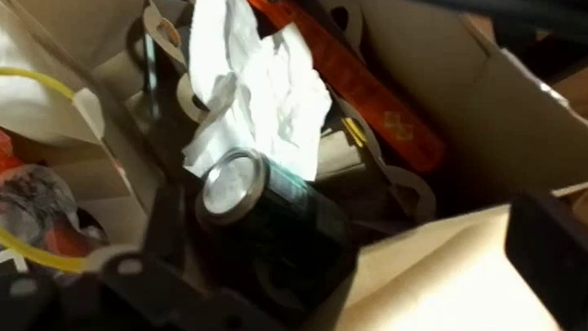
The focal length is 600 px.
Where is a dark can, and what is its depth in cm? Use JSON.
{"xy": [261, 208], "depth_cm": 37.5}
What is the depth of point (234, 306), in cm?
9.6
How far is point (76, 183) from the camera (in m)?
0.60
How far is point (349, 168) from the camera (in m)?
0.45
